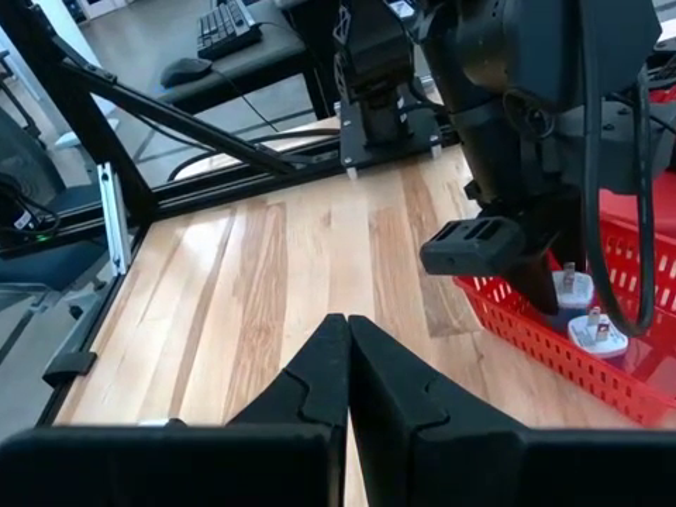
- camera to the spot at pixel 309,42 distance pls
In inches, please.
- 35.2 inches.
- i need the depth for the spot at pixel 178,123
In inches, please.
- 22.1 inches.
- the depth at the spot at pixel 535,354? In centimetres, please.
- 32.9 centimetres.
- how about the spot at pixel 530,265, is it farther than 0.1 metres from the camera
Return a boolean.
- True
